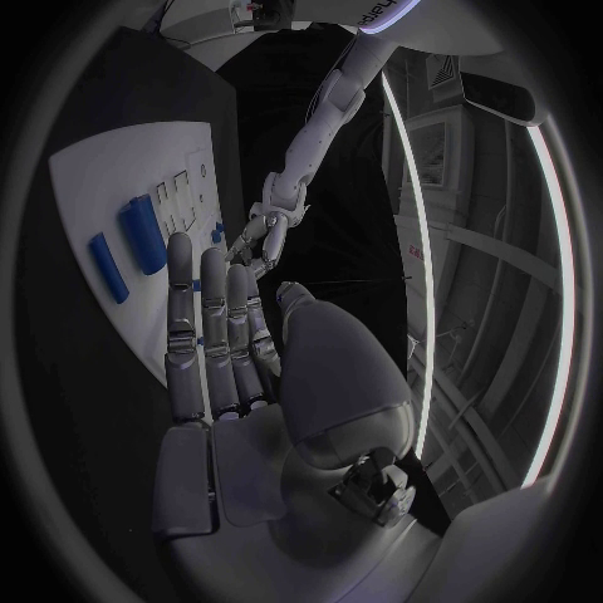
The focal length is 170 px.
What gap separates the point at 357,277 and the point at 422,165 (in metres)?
2.622

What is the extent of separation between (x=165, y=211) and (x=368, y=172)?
1148 mm

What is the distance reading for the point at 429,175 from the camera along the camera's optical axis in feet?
6.137

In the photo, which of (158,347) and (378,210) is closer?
(158,347)

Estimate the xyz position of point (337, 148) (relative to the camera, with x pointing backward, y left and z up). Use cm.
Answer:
(-86.7, -24.9, 75.1)

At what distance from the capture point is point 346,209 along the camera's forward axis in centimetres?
83.9

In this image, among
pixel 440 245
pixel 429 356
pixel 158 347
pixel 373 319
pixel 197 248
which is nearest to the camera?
pixel 158 347

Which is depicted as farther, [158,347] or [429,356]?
[429,356]

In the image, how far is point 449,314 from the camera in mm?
1963

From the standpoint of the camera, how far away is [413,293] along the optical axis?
7.819ft

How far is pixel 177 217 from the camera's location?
18.2 cm

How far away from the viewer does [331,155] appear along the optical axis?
85.0 centimetres

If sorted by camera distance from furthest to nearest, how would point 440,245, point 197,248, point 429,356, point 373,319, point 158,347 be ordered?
point 440,245 > point 429,356 > point 373,319 > point 197,248 > point 158,347

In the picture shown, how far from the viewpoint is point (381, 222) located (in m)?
0.871

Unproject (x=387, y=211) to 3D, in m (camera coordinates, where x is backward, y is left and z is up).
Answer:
(-0.898, -0.554, 0.440)

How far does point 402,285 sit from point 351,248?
34.1 cm

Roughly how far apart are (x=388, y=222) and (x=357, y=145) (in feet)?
1.640

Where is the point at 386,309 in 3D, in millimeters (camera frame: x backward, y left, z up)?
(-820, -469, -34)

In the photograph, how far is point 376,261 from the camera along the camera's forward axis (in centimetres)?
83.7

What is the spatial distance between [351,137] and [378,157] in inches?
9.55

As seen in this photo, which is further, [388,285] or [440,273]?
[440,273]

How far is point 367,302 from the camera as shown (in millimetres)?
825

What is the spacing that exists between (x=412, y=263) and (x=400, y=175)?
139.1cm
